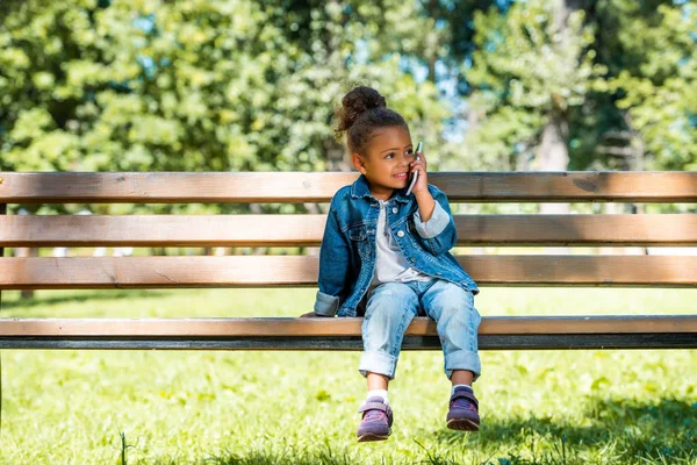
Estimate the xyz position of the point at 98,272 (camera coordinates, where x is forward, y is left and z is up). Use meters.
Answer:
(3.09, 0.89, -0.14)

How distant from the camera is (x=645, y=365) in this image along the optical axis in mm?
5438

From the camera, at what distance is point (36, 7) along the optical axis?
1761cm

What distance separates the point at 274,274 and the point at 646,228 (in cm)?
134

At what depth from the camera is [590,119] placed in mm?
30031

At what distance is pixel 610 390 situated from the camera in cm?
473

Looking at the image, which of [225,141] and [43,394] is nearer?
[43,394]

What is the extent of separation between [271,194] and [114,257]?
23.5 inches

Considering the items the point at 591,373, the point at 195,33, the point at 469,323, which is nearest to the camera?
the point at 469,323

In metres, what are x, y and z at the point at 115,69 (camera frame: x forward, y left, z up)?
(17.55, 4.68, 3.28)

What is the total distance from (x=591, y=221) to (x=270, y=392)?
2.23 meters

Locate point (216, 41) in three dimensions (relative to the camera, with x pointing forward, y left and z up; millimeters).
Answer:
(17641, 2665, 3862)

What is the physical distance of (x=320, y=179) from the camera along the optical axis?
3207 millimetres

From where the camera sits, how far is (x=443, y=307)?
2.67 m

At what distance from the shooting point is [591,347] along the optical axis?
2.68 metres

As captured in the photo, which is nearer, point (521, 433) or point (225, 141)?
point (521, 433)

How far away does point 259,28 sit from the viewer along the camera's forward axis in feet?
62.6

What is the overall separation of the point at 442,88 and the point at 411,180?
95.9 ft

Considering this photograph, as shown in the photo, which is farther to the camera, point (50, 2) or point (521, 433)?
point (50, 2)

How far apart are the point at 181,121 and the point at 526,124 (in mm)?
11421

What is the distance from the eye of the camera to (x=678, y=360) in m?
5.64

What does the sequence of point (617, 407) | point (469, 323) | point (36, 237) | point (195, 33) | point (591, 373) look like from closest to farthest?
point (469, 323)
point (36, 237)
point (617, 407)
point (591, 373)
point (195, 33)

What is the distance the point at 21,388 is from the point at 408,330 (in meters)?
3.26
